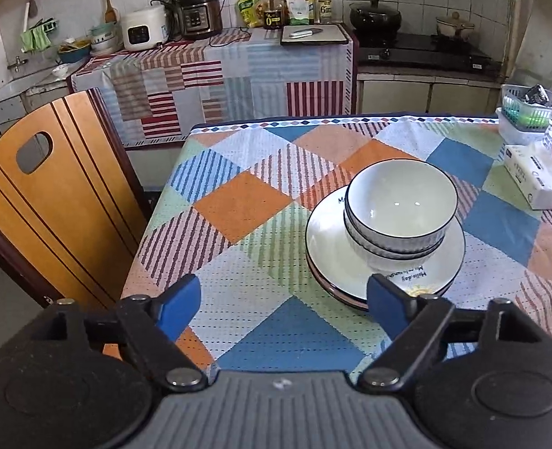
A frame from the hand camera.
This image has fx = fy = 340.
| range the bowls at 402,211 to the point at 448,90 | 1.33 meters |
